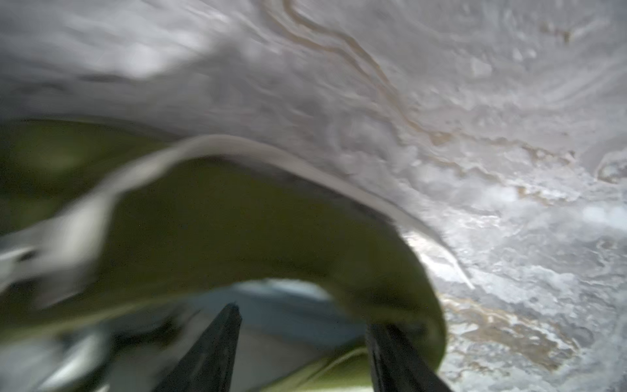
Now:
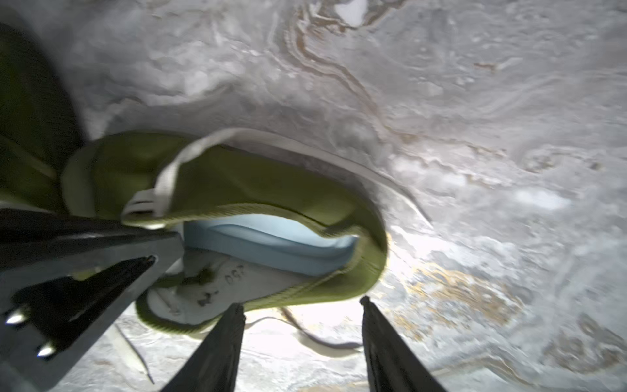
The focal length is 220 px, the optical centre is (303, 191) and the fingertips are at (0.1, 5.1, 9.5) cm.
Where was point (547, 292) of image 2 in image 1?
[611, 332]
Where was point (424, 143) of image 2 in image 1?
[462, 145]
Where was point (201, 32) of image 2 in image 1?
out of view
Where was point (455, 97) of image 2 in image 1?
[509, 79]
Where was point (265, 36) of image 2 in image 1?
out of view
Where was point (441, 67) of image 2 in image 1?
[491, 34]
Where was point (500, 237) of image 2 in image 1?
[556, 267]
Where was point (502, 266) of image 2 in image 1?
[556, 301]
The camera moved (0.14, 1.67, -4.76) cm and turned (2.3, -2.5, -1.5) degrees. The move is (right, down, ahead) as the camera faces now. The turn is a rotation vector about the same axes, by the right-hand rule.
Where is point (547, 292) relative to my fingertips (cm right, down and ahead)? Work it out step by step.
Match in image 1: (611, 332)
Lens distortion: small
Corrected for the turn = (611, 332) rotated by (-2.3, 2.5, 1.5) degrees = (647, 364)
Shift in x = 647 - 547 = 100 px
Pixels from centre = 647 - 303 = 344 px
Depth = (focal length * move right - pixels from centre * move ahead) / shift = (220 * 0.14 - 344 * (-4.76)) / 100 = (30.8 - (-1637.44)) / 100 = 1668.24 / 100 = 16.7 cm
Right of the camera: about 18.6 cm
Down from the camera: about 7.1 cm
From the fingertips = (right, down, depth) - fingertips = (18.6, 7.1, 16.7) - (0.1, 5.1, 9.5) = (18.5, 2.0, 7.2) cm
If I closed now, would that point be between the fingertips? no
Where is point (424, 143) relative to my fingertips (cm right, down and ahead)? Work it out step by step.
Match in image 1: (462, 145)
Lens distortion: small
Corrected for the turn = (462, 145) rotated by (-2.3, 2.5, 1.5) degrees = (477, 157)
Shift in x = 477 - 424 = 53 px
Pixels from centre = 477 - 303 = 174 px
Depth = (focal length * move right - pixels from centre * move ahead) / shift = (220 * 0.14 - 174 * (-4.76)) / 53 = (30.8 - (-828.24)) / 53 = 859.04 / 53 = 16.2 cm
Right of the camera: about 8.9 cm
Down from the camera: about -3.3 cm
From the fingertips = (right, down, depth) - fingertips = (8.9, -3.3, 16.2) - (0.1, 5.1, 9.5) = (8.8, -8.4, 6.7) cm
If I closed now, would that point be between the fingertips? no
